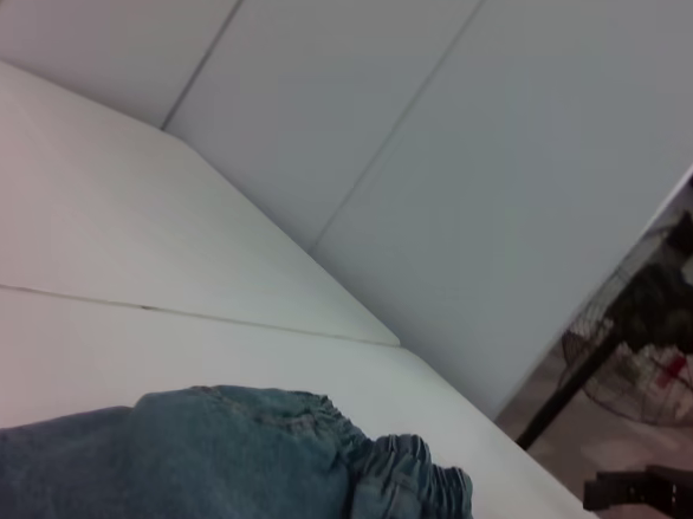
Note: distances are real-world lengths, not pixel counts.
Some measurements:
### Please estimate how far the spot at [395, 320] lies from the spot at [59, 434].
About 72.6 centimetres

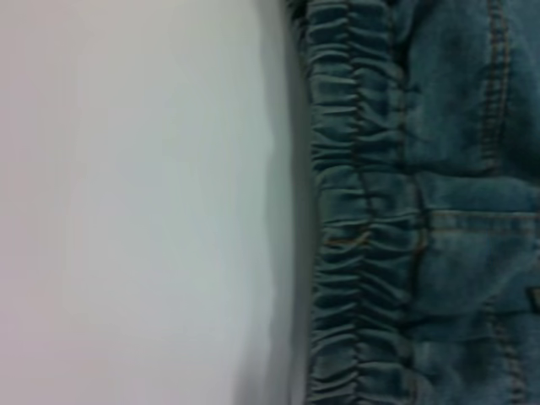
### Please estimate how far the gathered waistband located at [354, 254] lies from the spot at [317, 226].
About 1.9 centimetres

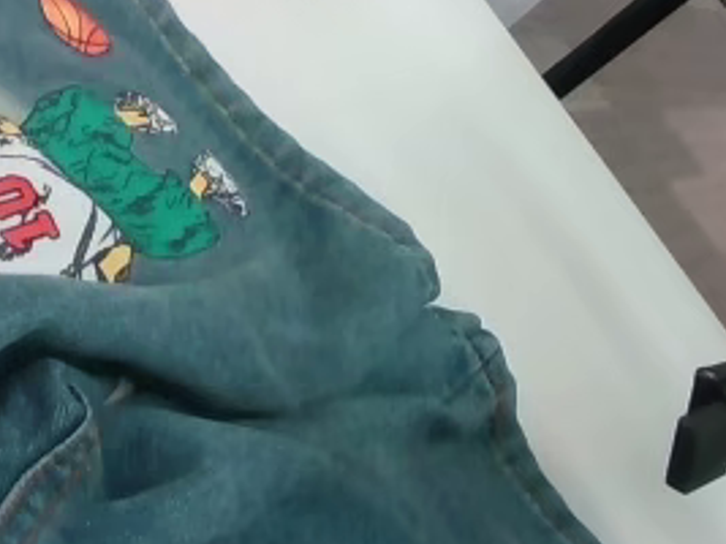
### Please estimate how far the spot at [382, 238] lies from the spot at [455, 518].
About 9.1 centimetres

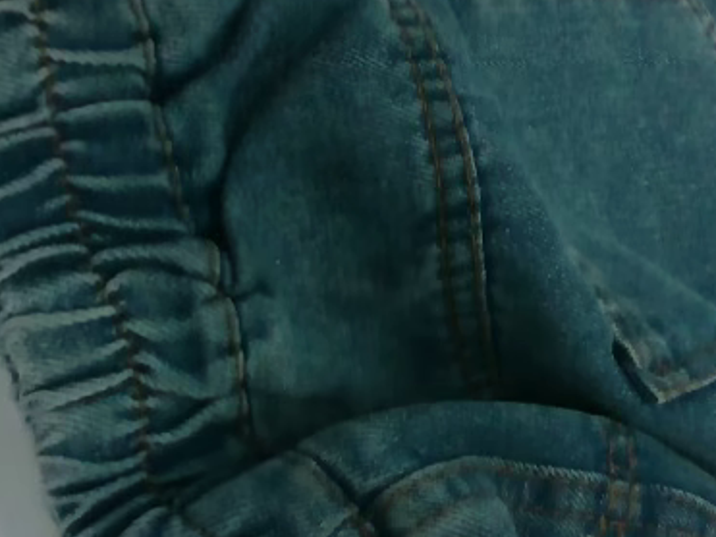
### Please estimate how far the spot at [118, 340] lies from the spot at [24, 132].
About 3.9 centimetres

